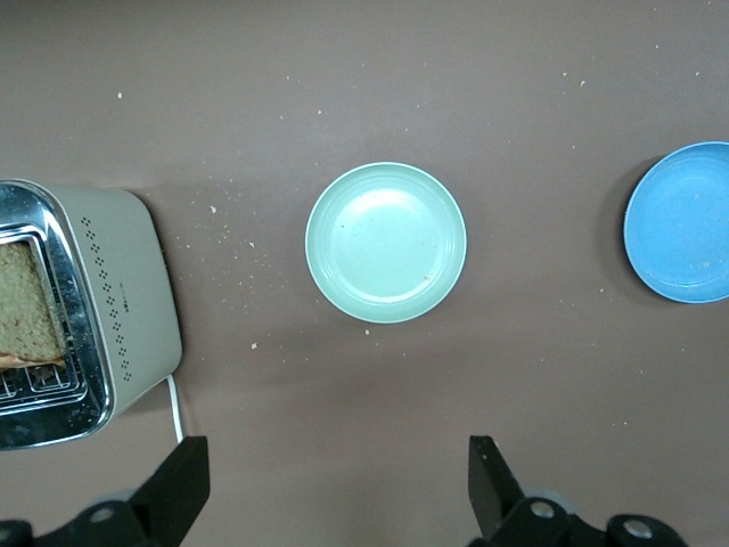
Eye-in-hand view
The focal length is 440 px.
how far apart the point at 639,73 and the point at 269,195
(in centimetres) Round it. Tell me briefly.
Straight line: 48 cm.

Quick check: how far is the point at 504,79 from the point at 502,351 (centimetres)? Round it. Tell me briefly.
Somewhere around 34 cm.

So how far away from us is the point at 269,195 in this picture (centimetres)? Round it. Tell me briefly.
The depth is 56 cm.

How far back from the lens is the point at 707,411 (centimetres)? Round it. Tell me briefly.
That's 60 cm.

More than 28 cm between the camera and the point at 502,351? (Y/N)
Y

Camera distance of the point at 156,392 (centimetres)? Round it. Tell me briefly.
The point at 156,392 sits about 59 cm away.

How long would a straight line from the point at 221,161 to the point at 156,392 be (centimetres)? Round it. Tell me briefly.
Just about 32 cm.

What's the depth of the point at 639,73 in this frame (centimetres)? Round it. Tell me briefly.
Roughly 53 cm from the viewpoint.

